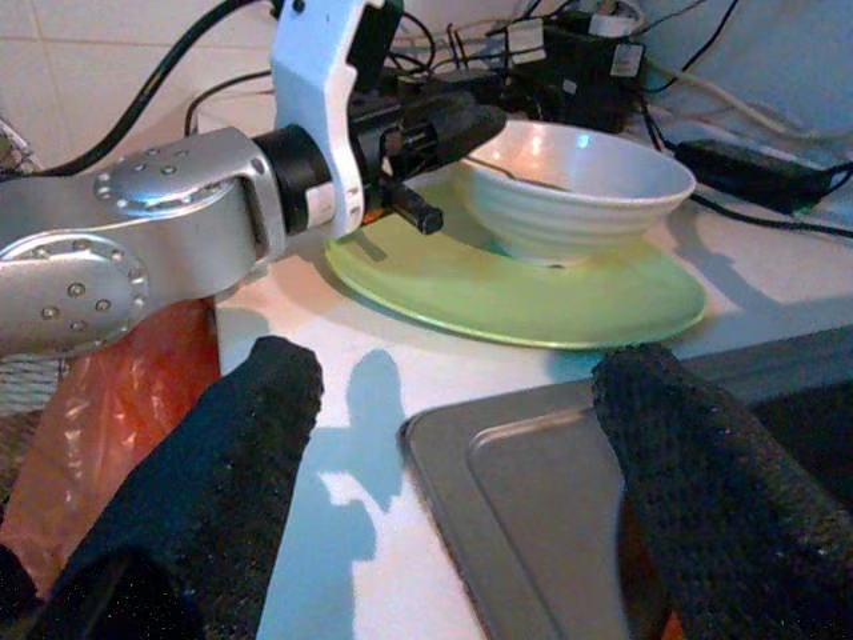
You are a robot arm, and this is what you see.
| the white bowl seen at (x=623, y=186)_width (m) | 0.119 |
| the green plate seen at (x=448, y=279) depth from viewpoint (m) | 0.321 |
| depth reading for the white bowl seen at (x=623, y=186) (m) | 0.357 |
